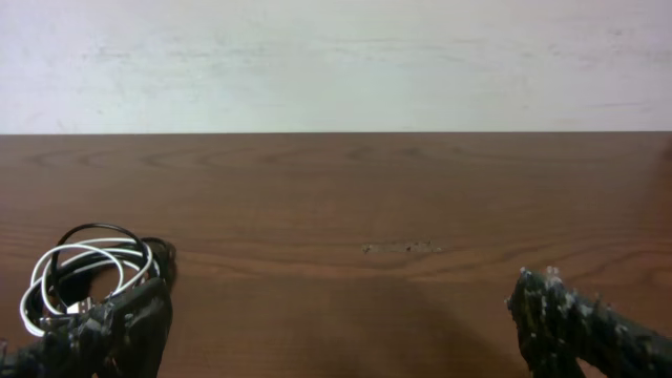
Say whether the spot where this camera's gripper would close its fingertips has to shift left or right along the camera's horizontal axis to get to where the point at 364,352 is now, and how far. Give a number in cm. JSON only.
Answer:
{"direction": "right", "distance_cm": 2.3}

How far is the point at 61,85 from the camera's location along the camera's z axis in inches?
23.24

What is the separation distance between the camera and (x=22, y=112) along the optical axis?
24.48 inches

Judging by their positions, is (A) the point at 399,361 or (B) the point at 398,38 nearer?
(A) the point at 399,361

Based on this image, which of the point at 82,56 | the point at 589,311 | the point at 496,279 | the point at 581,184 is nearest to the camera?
the point at 589,311

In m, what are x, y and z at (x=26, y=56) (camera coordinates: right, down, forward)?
(-0.516, -0.222, 0.570)

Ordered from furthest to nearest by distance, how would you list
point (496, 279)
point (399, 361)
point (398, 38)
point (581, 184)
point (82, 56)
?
point (82, 56), point (398, 38), point (581, 184), point (496, 279), point (399, 361)

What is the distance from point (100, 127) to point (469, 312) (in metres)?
0.680

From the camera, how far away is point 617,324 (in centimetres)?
6.4

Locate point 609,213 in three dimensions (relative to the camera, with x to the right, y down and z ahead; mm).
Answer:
(306, 29, 373)

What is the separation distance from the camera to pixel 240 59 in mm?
549

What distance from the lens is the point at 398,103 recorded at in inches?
22.39

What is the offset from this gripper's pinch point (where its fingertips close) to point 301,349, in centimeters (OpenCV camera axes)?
(-2.3, 8.4, 15.5)

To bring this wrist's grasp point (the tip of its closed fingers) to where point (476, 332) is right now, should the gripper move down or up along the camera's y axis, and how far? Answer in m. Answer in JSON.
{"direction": "down", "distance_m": 0.074}

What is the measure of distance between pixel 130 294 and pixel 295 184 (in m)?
0.373

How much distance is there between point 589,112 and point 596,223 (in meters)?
0.294

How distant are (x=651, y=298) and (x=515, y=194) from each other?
0.165 m

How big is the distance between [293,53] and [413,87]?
0.200 meters

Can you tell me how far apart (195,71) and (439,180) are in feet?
1.399

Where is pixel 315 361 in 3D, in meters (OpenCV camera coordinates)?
(-0.012, 0.124, 0.241)

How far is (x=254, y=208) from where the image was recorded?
40.9cm

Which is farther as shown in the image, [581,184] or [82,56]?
[82,56]

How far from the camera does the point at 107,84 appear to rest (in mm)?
584

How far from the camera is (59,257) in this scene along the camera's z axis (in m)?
0.348

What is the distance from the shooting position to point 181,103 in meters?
0.592

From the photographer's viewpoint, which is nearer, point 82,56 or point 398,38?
point 398,38

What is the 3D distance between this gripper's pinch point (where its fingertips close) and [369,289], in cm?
21.0
